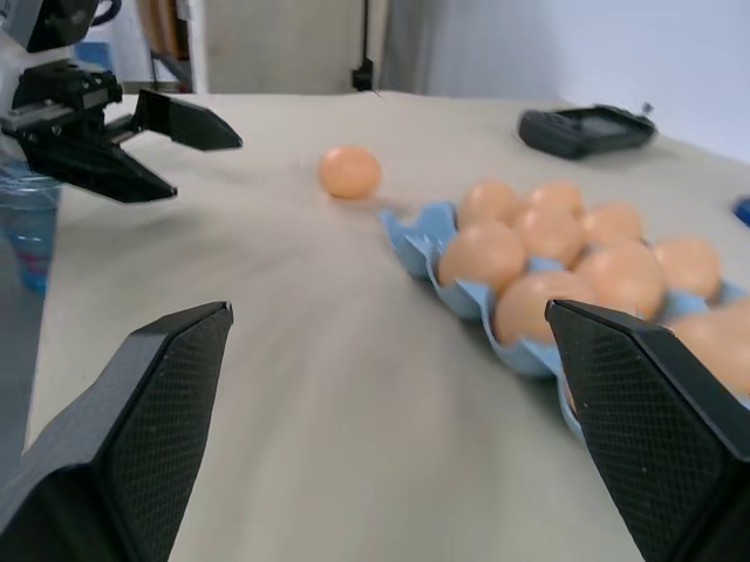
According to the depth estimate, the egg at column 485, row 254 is 233 millimeters from the camera.
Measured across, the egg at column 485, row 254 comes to 40 millimeters.
